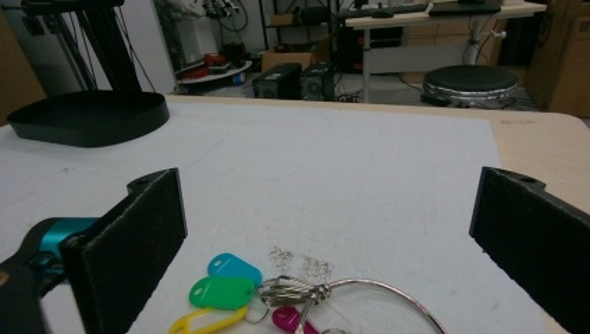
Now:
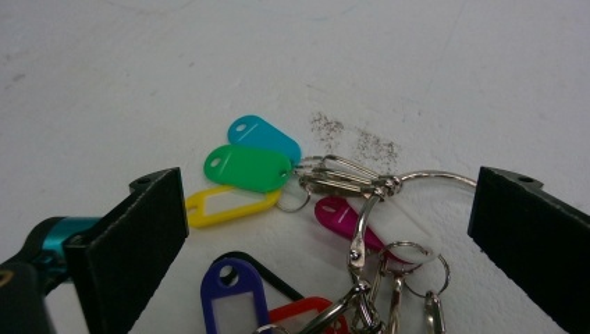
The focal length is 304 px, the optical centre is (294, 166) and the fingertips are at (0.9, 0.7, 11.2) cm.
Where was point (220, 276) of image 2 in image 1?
out of view
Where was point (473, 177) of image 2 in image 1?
[384, 280]
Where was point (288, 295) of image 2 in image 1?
out of view
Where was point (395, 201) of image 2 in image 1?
[329, 303]
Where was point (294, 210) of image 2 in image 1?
[257, 321]
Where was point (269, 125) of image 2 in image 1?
[238, 259]
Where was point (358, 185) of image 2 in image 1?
[301, 294]
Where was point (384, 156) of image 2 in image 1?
[322, 273]
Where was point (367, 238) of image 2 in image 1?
[306, 330]
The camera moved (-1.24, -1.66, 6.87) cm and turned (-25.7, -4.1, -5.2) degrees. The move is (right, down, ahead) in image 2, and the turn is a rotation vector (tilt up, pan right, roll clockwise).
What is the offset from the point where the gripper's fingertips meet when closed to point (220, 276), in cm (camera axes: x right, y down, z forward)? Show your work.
Match in image 1: out of view, so can't triangulate
Depth: about 12.1 cm
Right of the camera = (x - centre x) * depth / focal length = (220 - 294) * 12.1 / 304 = -2.9 cm
Down from the camera = (y - centre y) * depth / focal length = (276 - 166) * 12.1 / 304 = 4.4 cm
From the fingertips = (right, down, depth) - fingertips = (-2.9, 4.4, 12.1) - (0.9, 0.7, 11.2) = (-3.8, 3.7, 0.9) cm
Would closing now pinch that exact spot? no
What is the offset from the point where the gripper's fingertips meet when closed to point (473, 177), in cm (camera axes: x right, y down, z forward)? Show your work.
Match in image 1: (384, 280)
Lens distortion: small
Corrected for the turn = (384, 280) rotated by (25.7, 4.1, 5.2) degrees = (397, 148)
Disparity in x = 397 - 473 = -76 px
Pixels from centre = 397 - 294 = 103 px
Depth = (focal length * move right - pixels from centre * move ahead) / disparity = (304 * (-1.24) - 103 * 6.87) / (-76) = (-376.96 - 707.61) / (-76) = -1084.57 / (-76) = 14.3 cm
Right of the camera = (x - centre x) * depth / focal length = (473 - 294) * 14.3 / 304 = 8.4 cm
Down from the camera = (y - centre y) * depth / focal length = (177 - 166) * 14.3 / 304 = 0.5 cm
From the fingertips = (right, down, depth) - fingertips = (8.4, 0.5, 14.3) - (0.9, 0.7, 11.2) = (7.5, -0.2, 3.1) cm
Would closing now pinch that exact spot? no
